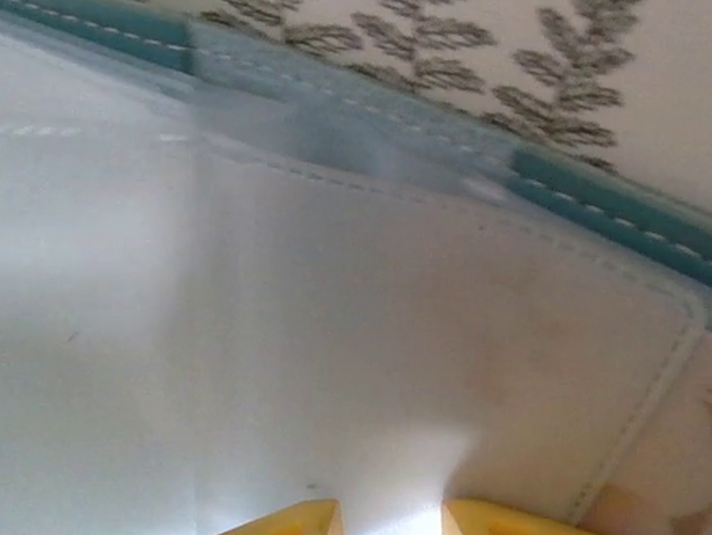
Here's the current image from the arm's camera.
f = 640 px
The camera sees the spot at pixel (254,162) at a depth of 7.6 cm.
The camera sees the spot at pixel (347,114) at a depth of 7.3 cm.
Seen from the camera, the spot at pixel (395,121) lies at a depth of 7.0 cm.
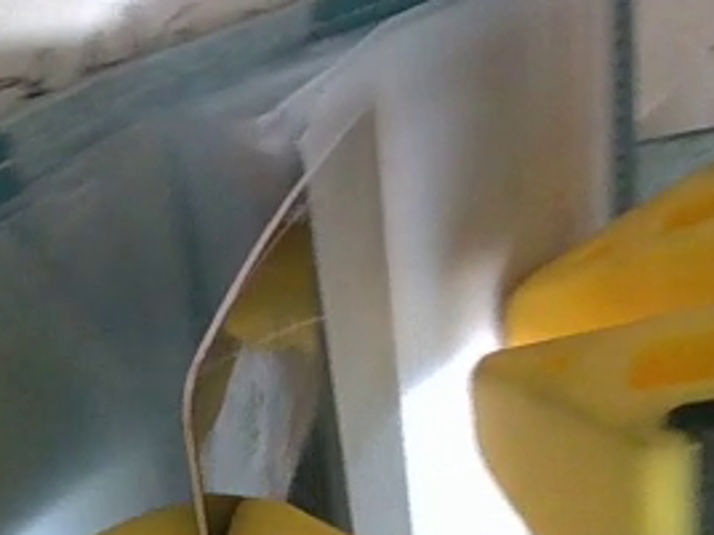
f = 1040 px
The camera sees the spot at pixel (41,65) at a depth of 9.9 cm.
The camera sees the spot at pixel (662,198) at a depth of 15.2 cm.
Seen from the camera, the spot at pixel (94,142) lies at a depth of 10.6 cm.
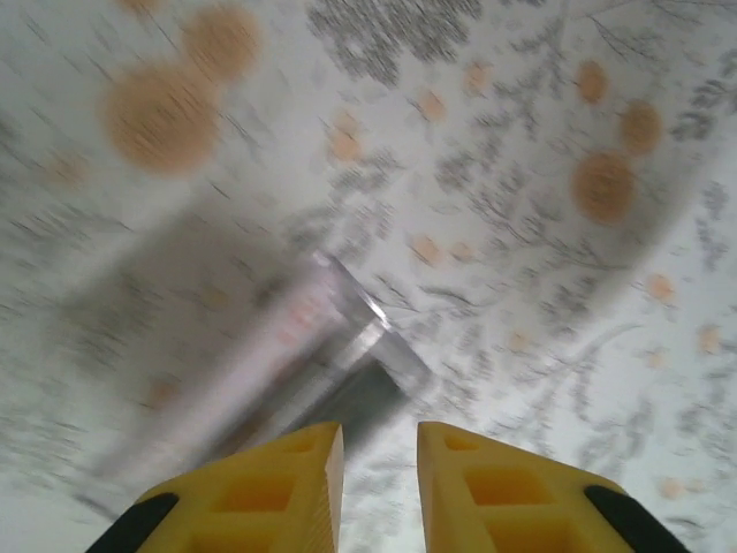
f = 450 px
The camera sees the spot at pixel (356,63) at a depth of 20.6 cm.
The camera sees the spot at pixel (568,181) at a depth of 23.4 cm.
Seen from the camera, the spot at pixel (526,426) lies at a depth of 23.3 cm.
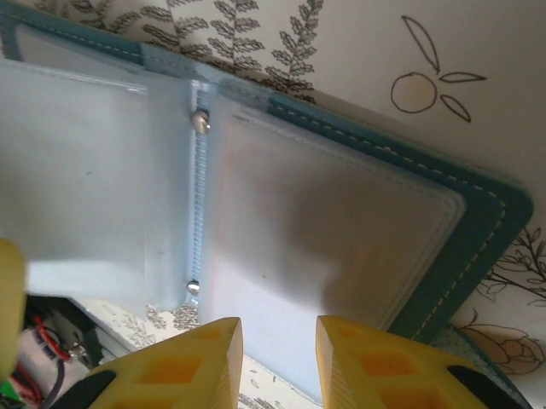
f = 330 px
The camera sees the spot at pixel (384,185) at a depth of 7.3 cm.
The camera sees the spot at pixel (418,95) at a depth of 6.5 cm.
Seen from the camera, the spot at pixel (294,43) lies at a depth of 7.3 cm.
